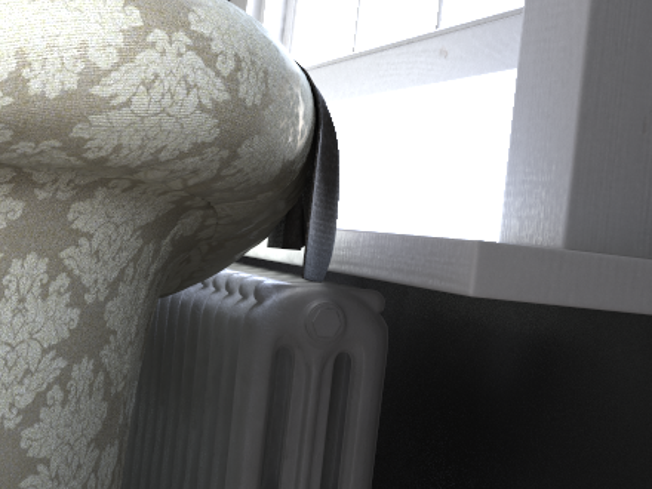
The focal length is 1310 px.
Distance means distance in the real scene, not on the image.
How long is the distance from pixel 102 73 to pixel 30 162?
0.12 metres

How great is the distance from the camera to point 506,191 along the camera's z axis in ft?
5.96

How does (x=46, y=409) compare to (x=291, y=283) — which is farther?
(x=291, y=283)

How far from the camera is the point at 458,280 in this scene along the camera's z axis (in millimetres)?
1566

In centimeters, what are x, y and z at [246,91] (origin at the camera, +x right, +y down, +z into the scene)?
(-8, -15, 125)

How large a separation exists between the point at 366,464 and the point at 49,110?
3.84 ft

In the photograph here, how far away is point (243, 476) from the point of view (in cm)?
205

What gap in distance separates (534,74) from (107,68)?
2.69 feet

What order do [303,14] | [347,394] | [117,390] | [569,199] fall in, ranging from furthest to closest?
[303,14]
[347,394]
[569,199]
[117,390]

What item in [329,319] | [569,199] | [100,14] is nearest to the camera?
[100,14]

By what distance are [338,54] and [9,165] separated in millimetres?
1737

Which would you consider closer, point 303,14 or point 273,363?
point 273,363

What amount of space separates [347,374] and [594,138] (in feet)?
2.30

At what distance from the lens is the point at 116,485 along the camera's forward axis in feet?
5.39

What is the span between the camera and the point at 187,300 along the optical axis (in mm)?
2468

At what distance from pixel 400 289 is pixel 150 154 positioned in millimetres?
1327

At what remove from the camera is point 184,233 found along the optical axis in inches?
62.4

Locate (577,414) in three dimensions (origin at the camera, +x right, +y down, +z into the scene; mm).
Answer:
(350, 237, 1852)

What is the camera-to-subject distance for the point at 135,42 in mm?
1121

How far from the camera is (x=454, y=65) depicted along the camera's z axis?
222 centimetres

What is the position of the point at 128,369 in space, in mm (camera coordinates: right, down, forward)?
(-233, 147, 1550)

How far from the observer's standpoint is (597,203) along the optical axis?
1669 mm
